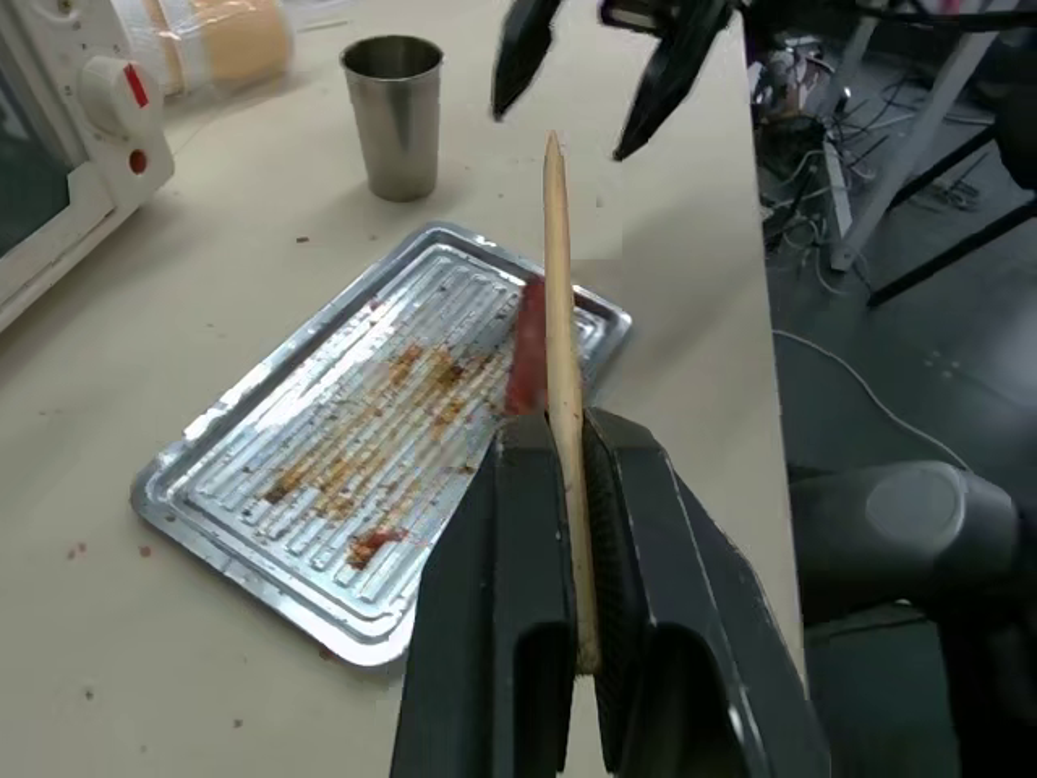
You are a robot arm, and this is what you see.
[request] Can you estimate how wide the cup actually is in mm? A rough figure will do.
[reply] 50 millimetres.
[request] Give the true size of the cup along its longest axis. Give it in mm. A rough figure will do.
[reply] 95 millimetres.
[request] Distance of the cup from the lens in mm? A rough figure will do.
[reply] 365 millimetres.
